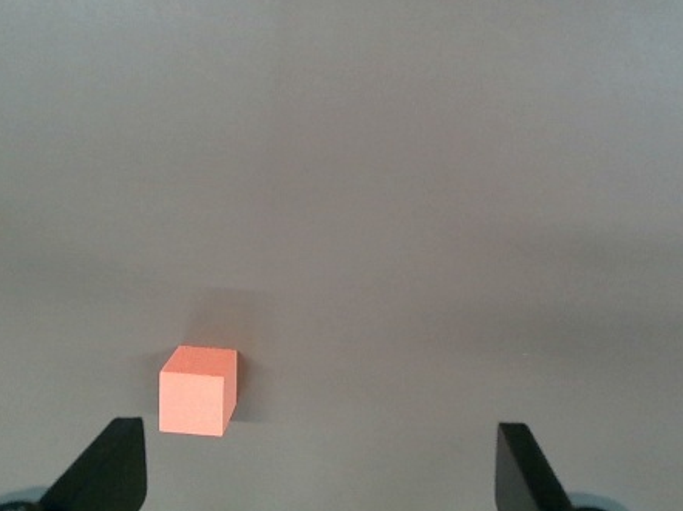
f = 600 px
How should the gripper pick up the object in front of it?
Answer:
Grip it gently by opposite sides.
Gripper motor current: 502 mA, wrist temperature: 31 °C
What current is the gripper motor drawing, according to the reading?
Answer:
The gripper motor is drawing 502 mA.
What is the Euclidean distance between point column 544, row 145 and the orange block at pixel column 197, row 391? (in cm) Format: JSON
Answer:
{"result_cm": 40.0}
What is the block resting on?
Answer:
The block is resting on a plain grey surface.
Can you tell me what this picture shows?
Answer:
A single light orange block sits on a plain grey surface, with two dark gripper fingers at the bottom edge of the view.
